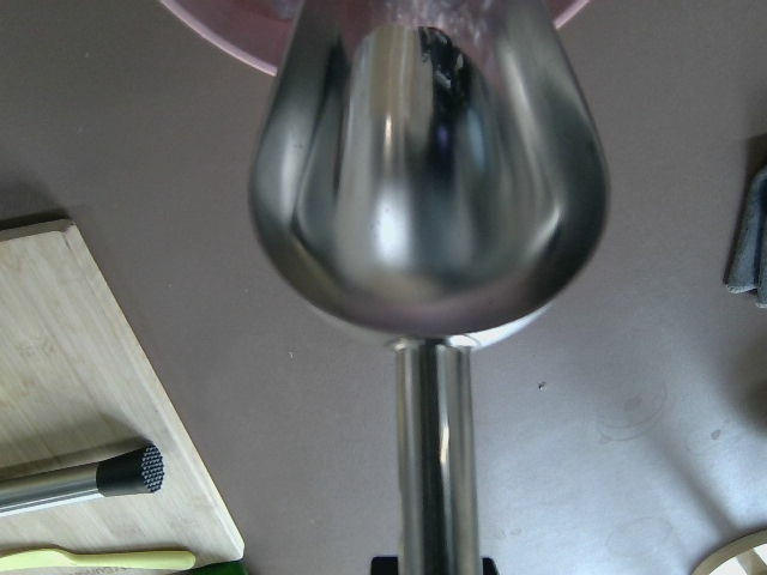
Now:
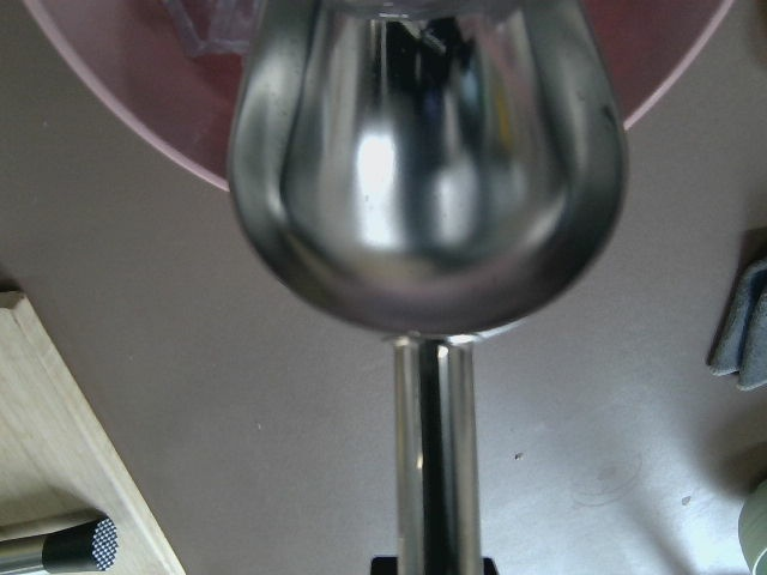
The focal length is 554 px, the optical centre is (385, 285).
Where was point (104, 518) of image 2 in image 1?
[151, 446]
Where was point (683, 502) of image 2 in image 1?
[713, 436]
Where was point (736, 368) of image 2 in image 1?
[753, 285]
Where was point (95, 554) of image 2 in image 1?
[144, 475]
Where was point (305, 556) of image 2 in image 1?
[340, 494]
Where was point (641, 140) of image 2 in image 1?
[638, 46]
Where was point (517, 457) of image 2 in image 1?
[541, 386]
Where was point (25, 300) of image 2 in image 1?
[74, 227]
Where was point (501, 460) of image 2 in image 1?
[526, 390]
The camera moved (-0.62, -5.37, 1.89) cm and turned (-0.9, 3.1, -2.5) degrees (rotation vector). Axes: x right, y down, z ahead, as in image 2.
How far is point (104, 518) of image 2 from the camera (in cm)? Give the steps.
Match in image 1: (151, 446)
Lens distortion: small
Without the rotation = (151, 446) rotated by (0.9, -3.1, 2.5) degrees = (109, 429)
Disparity in y = 429 - 518 = -89 px
Pixels from centre = 429 - 285 = 144 px
Depth = (focal length * move down - pixels from centre * move ahead) / disparity = (554 * (-5.37) - 144 * 1.89) / (-89) = (-2974.98 - 272.16) / (-89) = -3247.14 / (-89) = 36.5 cm
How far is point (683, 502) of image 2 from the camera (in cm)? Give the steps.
Match in image 1: (713, 436)
Lens distortion: small
Without the rotation = (713, 436) rotated by (0.9, -3.1, 2.5) degrees = (666, 435)
Disparity in y = 435 - 502 = -67 px
Pixels from centre = 435 - 285 = 150 px
Depth = (focal length * move down - pixels from centre * move ahead) / disparity = (554 * (-5.37) - 150 * 1.89) / (-67) = (-2974.98 - 283.5) / (-67) = -3258.48 / (-67) = 48.6 cm
